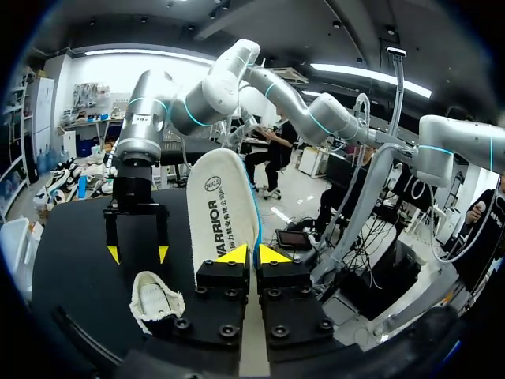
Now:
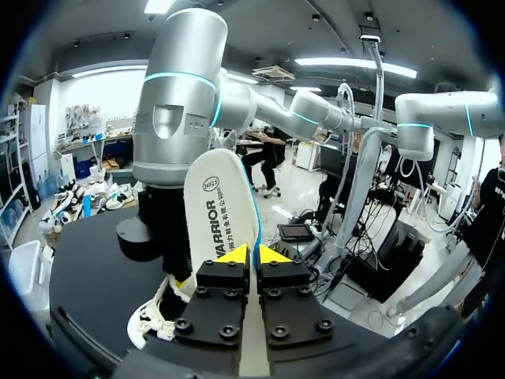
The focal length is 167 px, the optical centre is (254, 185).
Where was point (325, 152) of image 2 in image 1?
[333, 161]
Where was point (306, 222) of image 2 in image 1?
[305, 230]
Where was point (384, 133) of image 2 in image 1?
[399, 151]
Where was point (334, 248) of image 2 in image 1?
[330, 260]
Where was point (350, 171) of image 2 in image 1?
[357, 184]
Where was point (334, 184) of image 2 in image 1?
[338, 194]
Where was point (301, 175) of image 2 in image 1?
[302, 180]
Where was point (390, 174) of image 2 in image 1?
[397, 193]
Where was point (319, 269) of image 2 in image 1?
[312, 280]
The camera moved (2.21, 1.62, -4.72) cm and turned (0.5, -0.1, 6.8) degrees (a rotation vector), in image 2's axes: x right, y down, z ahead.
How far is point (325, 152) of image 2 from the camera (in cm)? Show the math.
In image 1: (333, 161)
Lens distortion: too large to triangulate
Depth by eye ≈ 124.6 cm
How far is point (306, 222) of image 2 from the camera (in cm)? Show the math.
In image 1: (305, 230)
Lens distortion: small
Without the rotation = (305, 230) rotated by (-0.5, 0.1, -6.8) degrees = (311, 225)
Parallax in x = 311 - 306 = 5 px, too small to triangulate
Depth by eye ≈ 137.5 cm
